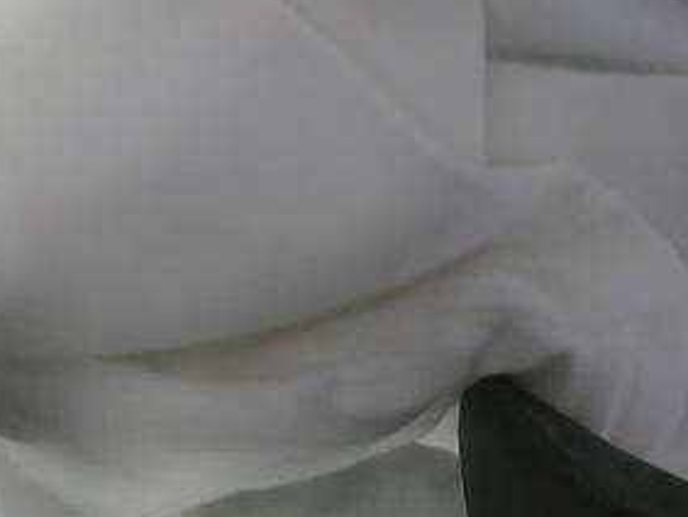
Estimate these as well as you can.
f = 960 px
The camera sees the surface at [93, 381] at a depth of 140 millimetres.
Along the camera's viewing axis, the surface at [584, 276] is 133 millimetres out.
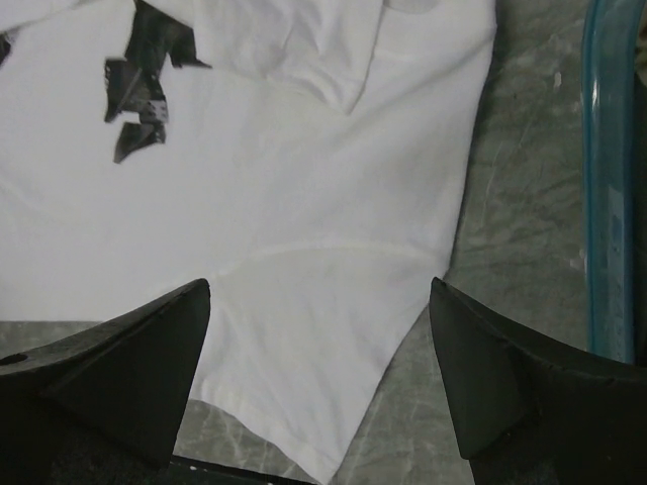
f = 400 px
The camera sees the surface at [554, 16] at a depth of 203 millimetres.
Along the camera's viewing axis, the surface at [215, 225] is 297 millimetres out.
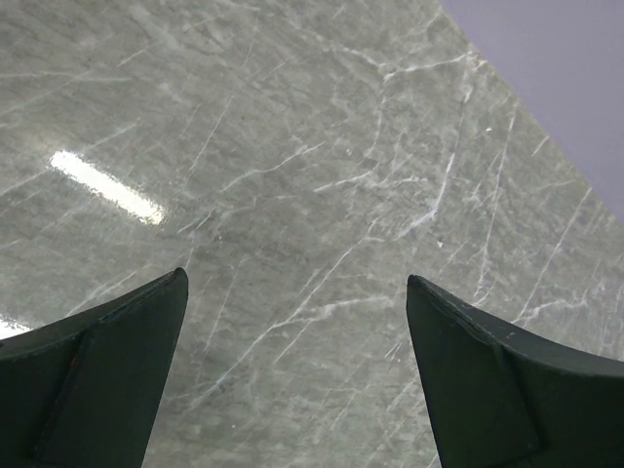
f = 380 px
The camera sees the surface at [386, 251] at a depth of 460 millimetres.
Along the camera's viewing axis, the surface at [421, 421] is 476 millimetres out.
